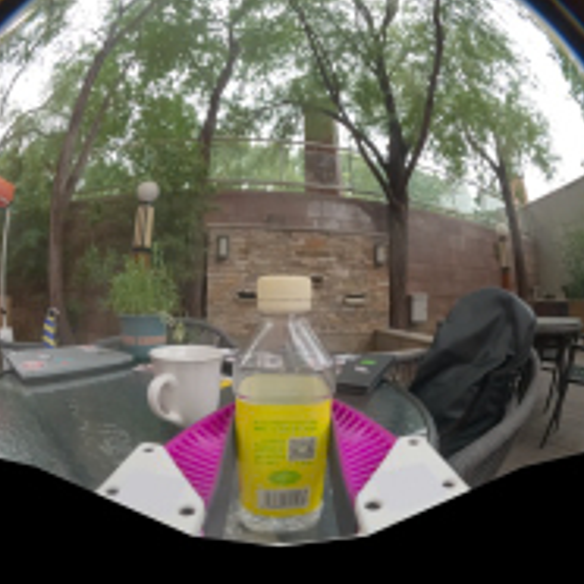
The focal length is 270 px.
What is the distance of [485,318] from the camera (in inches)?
19.53

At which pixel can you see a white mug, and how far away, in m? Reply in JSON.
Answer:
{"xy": [186, 381], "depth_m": 0.280}

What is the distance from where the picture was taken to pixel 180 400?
279 millimetres

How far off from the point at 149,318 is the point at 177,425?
0.420 metres

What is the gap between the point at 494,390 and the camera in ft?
1.204

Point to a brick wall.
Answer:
(274,255)

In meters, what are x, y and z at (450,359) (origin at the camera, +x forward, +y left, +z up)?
(0.531, -0.360, -0.150)

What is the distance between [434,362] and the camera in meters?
0.564

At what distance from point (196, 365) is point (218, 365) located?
37mm

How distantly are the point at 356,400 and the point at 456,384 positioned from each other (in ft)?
0.766

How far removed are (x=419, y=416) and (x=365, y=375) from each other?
0.530 ft

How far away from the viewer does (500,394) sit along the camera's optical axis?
14.07 inches

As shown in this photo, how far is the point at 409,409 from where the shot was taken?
356 mm

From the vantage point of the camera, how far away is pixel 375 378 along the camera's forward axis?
0.463m

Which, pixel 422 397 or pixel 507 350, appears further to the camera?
pixel 422 397

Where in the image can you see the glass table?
[70, 419]

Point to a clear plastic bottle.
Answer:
(284, 394)

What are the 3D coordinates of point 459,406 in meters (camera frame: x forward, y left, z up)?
(0.407, -0.317, -0.211)

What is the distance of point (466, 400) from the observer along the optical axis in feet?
1.317

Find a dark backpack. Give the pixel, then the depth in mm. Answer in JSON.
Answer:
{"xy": [478, 365], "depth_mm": 436}
